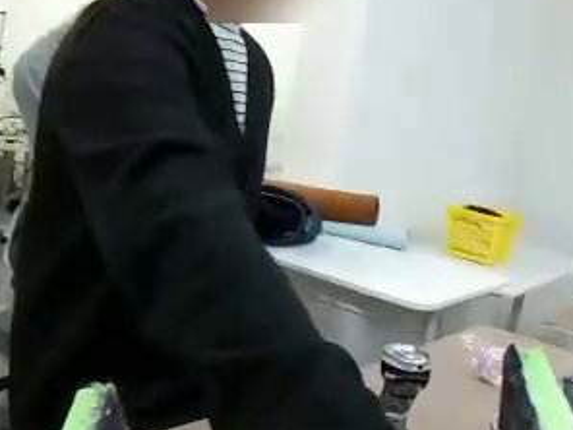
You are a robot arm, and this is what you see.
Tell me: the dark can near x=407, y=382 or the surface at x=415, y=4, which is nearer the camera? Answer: the dark can near x=407, y=382
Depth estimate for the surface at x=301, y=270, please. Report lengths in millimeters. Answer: about 1718 millimeters
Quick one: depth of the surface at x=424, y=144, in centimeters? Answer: about 257.2 centimeters
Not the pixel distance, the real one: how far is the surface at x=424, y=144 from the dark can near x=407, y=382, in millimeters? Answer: about 1933 millimeters
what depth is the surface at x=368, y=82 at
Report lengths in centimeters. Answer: about 222.9 centimeters
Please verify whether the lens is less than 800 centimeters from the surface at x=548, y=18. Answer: yes
